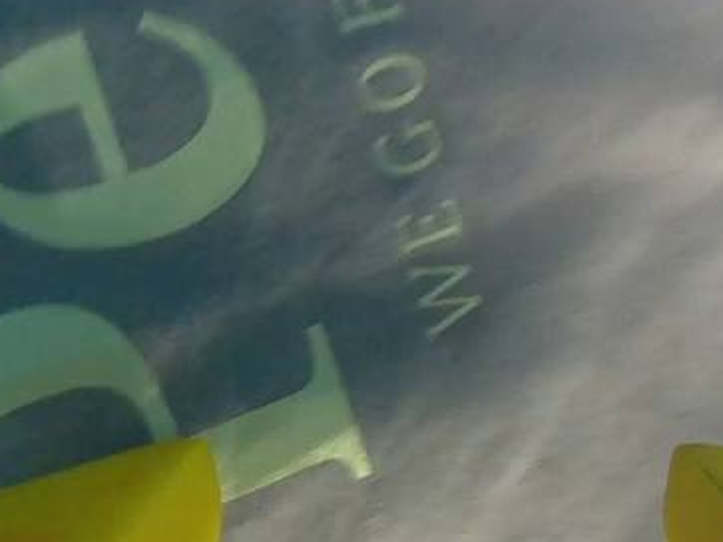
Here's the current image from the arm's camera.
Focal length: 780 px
- the surface at (295, 268) range from camera: 10.2 centimetres
- lens-to-surface at (206, 461) distance: 9.5 centimetres
- measured depth of the surface at (508, 425): 11.4 centimetres
- the surface at (10, 455) z distance from camera: 9.5 centimetres
